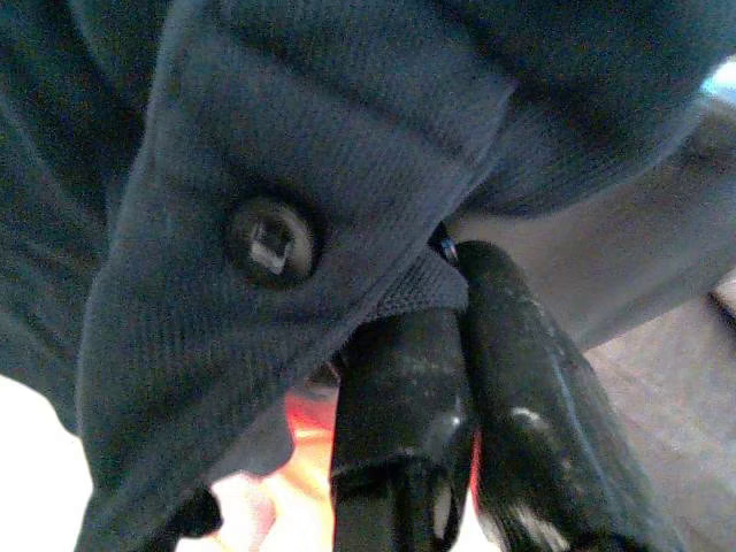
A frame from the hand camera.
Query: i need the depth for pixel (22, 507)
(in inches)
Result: 22.5
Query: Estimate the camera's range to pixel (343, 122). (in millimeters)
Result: 54
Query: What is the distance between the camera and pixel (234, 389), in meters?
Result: 0.059
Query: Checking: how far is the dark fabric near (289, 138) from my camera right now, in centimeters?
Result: 5.4
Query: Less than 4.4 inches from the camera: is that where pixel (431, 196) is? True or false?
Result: true
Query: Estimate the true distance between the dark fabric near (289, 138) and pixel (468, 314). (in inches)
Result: 1.4
